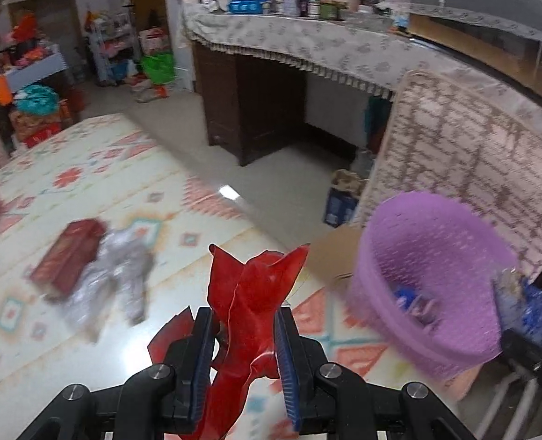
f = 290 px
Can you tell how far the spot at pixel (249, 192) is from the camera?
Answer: 152.7cm
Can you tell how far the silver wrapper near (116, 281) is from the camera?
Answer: 22.8cm
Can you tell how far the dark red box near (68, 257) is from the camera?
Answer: 21.6cm
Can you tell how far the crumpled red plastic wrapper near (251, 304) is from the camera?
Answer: 12.3cm
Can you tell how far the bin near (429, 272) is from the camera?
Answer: 38.1cm
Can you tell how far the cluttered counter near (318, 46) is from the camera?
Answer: 87.1cm
